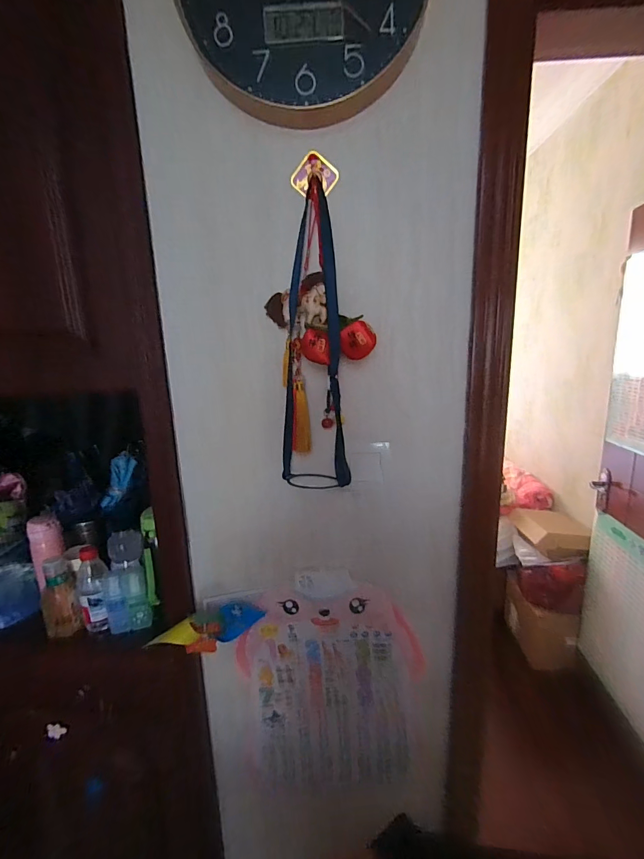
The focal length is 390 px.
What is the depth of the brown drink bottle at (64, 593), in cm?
80.0
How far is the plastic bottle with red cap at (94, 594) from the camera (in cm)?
80.8
